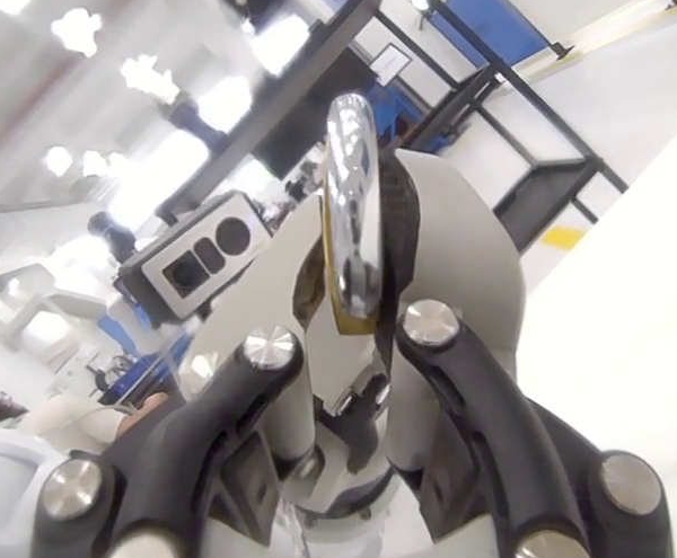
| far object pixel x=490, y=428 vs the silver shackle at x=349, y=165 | the silver shackle at x=349, y=165 |
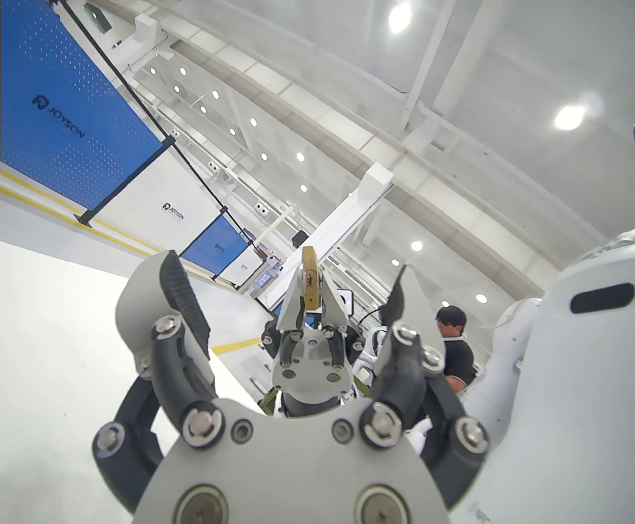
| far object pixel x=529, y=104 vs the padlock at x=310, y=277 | pixel x=529, y=104 |
